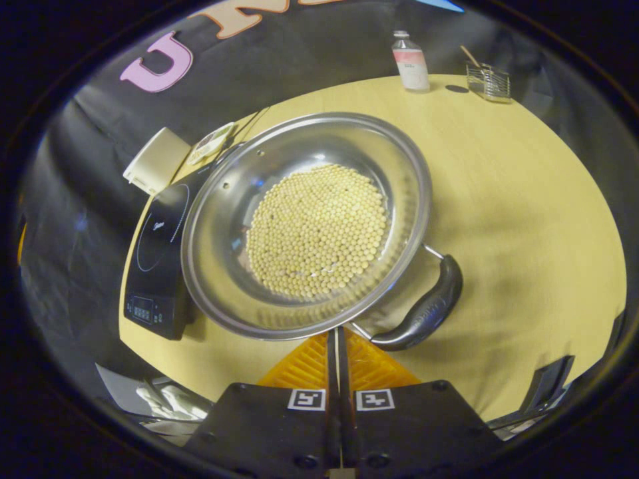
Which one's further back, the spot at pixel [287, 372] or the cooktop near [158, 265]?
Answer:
cooktop near [158, 265]
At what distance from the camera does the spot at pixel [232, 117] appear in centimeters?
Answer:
55.0
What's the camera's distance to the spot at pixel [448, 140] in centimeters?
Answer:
24.9
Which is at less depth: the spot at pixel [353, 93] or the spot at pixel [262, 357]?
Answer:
spot at pixel [262, 357]
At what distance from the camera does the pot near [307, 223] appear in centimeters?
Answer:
25.0
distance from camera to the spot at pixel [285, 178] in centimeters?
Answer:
28.6
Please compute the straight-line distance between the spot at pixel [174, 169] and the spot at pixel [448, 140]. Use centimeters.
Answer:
74.2
